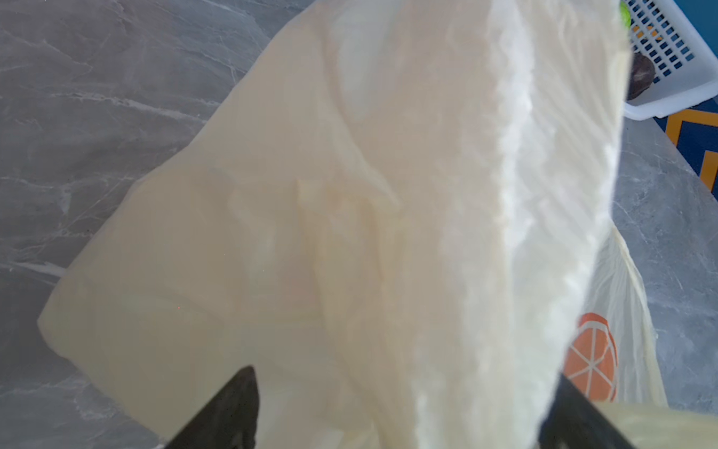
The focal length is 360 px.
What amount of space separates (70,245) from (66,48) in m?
0.148

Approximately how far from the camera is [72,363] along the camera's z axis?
232 millimetres

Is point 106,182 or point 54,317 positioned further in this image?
point 106,182

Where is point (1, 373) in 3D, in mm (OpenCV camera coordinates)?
(-188, 72, 224)

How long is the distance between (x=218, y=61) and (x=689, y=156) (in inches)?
27.40

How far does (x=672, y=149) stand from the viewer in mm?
472

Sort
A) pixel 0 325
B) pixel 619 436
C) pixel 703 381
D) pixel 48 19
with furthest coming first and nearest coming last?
pixel 703 381 → pixel 48 19 → pixel 0 325 → pixel 619 436

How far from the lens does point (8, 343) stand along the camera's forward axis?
0.750ft

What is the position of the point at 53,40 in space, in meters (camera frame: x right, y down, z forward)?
(-0.228, -0.132, 0.286)

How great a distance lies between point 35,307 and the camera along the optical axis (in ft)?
0.774

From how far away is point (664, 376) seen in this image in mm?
340

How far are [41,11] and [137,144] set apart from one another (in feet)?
0.422

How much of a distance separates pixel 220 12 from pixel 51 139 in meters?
0.167

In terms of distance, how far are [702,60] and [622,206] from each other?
20.8 cm

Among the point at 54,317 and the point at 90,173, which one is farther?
the point at 90,173

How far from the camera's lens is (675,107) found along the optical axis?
1.036ft

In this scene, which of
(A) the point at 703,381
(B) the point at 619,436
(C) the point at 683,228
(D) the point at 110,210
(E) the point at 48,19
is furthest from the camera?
(C) the point at 683,228

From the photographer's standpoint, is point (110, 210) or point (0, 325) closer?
point (0, 325)

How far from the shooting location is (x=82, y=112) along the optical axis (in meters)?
0.276

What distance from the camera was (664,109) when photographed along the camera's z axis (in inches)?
12.11

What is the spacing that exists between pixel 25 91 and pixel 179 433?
0.302 m

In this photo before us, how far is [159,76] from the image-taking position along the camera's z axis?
300 millimetres

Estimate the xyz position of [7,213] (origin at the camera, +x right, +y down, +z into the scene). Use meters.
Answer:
(-0.212, -0.008, 0.246)
